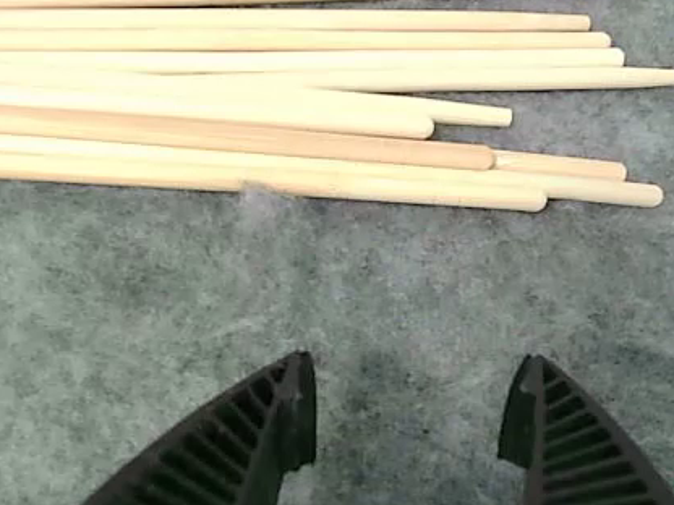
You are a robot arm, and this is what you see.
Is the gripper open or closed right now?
It is open.

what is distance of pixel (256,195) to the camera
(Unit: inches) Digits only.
6.5

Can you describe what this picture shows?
Several pale wooden sticks with rounded ends, resembling chopsticks, lie across a mottled grey surface, with two dark ridged gripper fingers below them.

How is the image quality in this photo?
Slightly soft and grainy, but clear enough.

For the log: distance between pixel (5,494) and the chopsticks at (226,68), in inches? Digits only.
4.0

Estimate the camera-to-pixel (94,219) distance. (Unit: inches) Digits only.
6.3

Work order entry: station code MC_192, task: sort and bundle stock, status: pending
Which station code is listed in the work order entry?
The station code listed is MC_192.

